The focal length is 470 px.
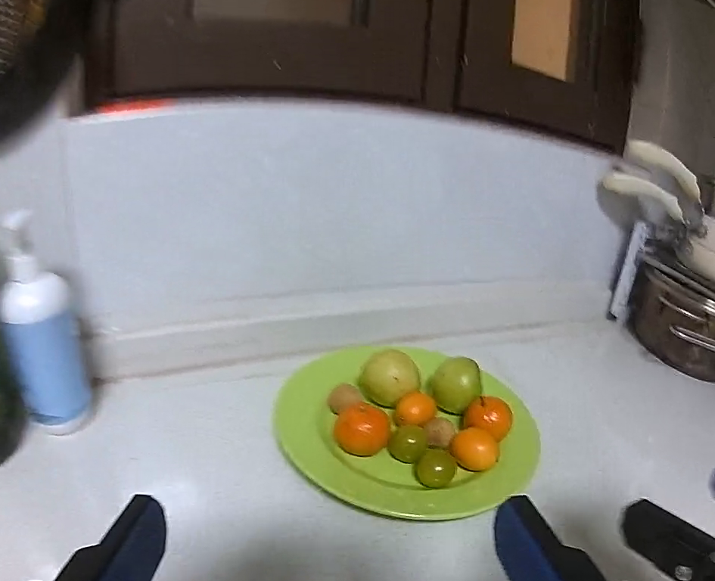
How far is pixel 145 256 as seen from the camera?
15.47 inches

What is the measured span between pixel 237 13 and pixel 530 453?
49.8cm

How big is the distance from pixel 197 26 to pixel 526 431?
48.4cm

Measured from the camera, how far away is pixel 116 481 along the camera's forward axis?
11.34 inches

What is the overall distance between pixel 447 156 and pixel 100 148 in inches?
13.27

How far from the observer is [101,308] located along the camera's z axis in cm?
39.1

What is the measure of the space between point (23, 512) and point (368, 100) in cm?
50.6

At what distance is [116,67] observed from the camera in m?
0.37

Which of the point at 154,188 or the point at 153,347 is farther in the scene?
the point at 153,347

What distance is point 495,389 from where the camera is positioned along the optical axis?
0.42 m

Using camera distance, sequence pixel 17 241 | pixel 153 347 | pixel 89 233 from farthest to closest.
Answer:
pixel 153 347 → pixel 89 233 → pixel 17 241

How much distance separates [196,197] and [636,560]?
0.47 meters

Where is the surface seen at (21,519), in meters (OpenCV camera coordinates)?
(-0.239, 0.151, 0.236)

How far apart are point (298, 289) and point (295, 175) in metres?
0.12

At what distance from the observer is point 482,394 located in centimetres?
39.1

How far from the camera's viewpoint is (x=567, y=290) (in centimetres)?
62.7

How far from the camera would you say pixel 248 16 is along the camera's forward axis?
418 mm

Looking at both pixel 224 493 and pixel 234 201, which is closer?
pixel 224 493

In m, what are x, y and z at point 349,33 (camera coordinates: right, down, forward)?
(-0.004, -0.282, 0.452)

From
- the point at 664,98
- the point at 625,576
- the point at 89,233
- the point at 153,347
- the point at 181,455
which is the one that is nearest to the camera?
the point at 625,576

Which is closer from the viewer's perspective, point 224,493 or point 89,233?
point 224,493

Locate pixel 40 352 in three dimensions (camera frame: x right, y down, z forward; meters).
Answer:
(-0.238, 0.037, 0.290)

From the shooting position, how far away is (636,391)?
482 mm
